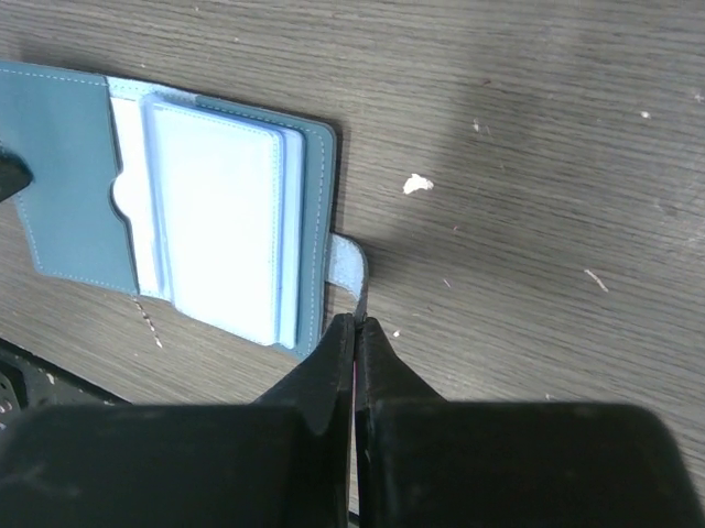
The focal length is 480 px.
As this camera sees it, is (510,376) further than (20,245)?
No

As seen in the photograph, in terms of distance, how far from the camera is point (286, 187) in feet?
0.558

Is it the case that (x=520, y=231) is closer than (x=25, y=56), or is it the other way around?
(x=520, y=231)

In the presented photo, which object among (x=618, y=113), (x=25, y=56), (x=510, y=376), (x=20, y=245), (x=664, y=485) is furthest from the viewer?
(x=20, y=245)

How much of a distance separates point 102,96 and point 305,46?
0.291 feet

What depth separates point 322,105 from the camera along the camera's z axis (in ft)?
0.529

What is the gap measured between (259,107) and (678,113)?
0.128 meters

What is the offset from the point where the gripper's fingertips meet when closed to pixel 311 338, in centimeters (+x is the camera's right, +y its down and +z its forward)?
(-1.8, 1.1, 5.2)

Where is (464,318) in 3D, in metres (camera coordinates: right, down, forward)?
(0.041, 0.020, 0.174)

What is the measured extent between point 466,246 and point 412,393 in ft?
0.285

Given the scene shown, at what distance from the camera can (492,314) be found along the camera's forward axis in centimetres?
16.8

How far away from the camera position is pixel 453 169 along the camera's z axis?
5.99 inches

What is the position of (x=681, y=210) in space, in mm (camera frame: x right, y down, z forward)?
(91, -15, 129)

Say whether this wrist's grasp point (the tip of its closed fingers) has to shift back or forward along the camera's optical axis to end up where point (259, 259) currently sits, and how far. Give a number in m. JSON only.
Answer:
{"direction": "forward", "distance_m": 0.039}

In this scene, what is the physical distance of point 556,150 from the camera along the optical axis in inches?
5.37

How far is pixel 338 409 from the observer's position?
7.7 centimetres

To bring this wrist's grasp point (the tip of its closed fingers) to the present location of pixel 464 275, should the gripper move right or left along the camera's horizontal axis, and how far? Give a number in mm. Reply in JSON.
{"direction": "right", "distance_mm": 39}

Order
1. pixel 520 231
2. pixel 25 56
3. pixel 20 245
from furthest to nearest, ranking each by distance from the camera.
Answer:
1. pixel 20 245
2. pixel 25 56
3. pixel 520 231

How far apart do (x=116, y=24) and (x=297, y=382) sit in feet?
0.545

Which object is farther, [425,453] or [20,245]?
[20,245]

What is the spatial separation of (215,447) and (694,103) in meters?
0.139

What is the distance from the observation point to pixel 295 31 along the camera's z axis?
0.505 feet

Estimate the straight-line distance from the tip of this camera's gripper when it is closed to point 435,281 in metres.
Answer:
0.040

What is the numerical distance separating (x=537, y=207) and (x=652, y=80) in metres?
0.044

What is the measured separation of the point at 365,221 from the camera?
0.571ft

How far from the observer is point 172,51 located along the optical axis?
0.177 meters

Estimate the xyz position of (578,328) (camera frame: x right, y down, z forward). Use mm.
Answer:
(76, 22, 157)
